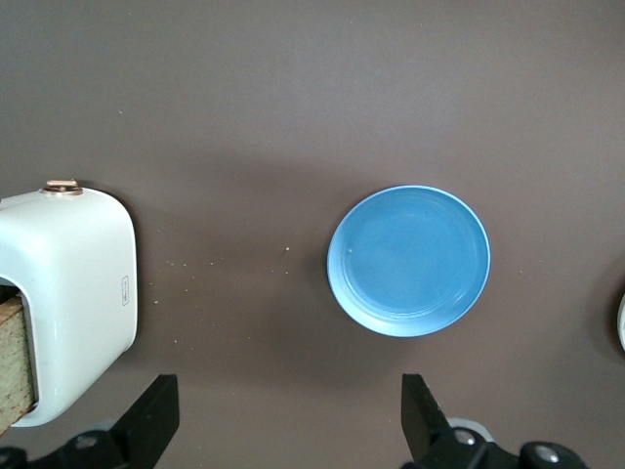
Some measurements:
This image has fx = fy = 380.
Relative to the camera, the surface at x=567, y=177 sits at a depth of 45.2 centimeters.
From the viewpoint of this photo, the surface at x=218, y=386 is 55.6 centimeters away.
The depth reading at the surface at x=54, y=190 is 42.3 centimeters.
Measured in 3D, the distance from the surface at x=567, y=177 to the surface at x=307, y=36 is 35.0 centimeters.
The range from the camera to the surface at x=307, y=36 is 41.9 centimeters.
